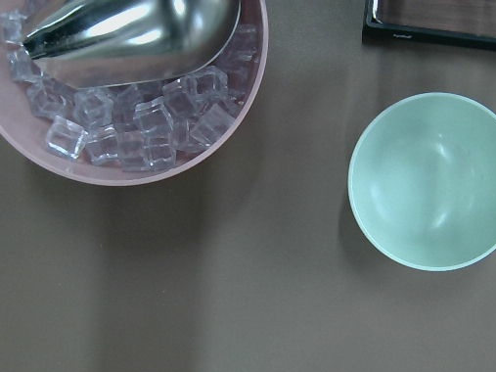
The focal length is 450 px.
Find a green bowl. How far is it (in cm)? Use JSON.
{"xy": [436, 181], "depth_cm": 39.2}
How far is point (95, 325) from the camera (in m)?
0.39
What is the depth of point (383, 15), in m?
0.39
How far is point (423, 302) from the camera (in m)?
0.40
